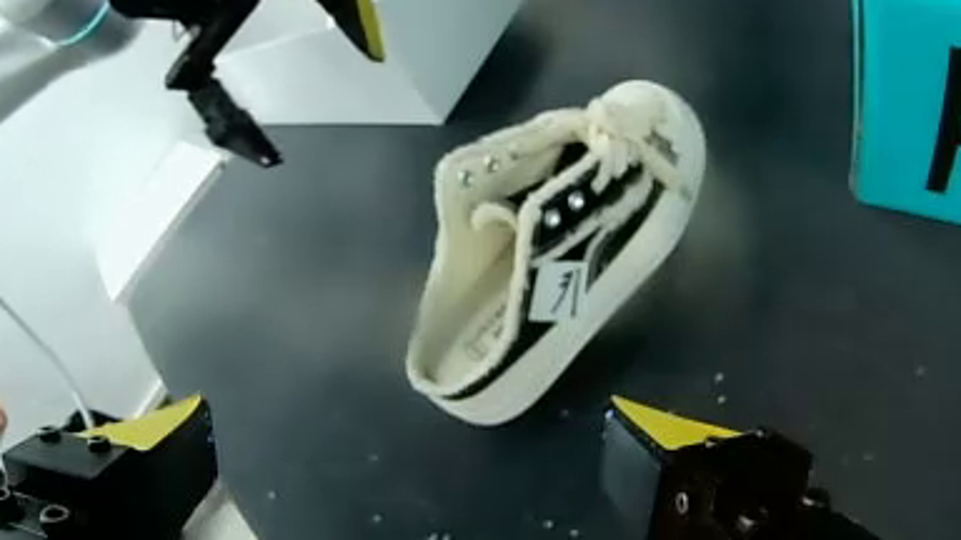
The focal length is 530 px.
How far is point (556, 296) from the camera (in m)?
0.278
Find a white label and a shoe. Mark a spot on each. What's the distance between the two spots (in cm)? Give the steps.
White label: pixel (561, 278), depth ≈ 27.7 cm
Shoe: pixel (566, 206), depth ≈ 26.7 cm
Offset across the image ≈ 3.9 cm
Depth offset = 27.7 - 26.7 = 1.0 cm
Distance = √(offset across the image² + depth offset²) = √(3.9² + 1.0²) = 4.0 cm
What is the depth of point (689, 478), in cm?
6.8
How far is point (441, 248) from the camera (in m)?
0.323
